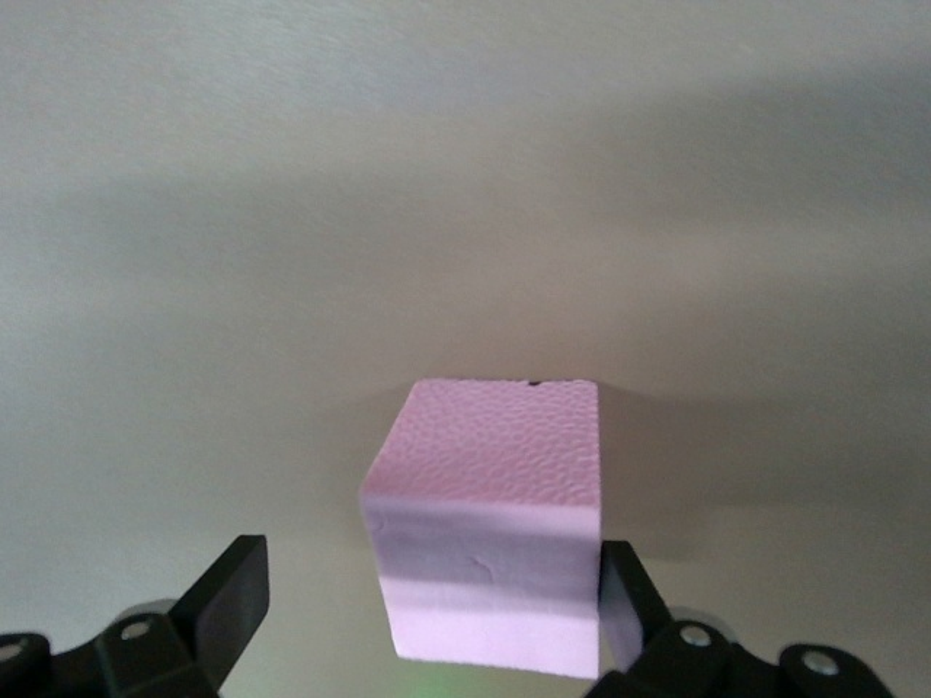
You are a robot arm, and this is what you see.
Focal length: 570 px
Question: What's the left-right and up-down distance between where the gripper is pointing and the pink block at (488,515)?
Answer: Right 0.015 metres, up 0.027 metres.

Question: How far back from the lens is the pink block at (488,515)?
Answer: Approx. 0.134 metres.

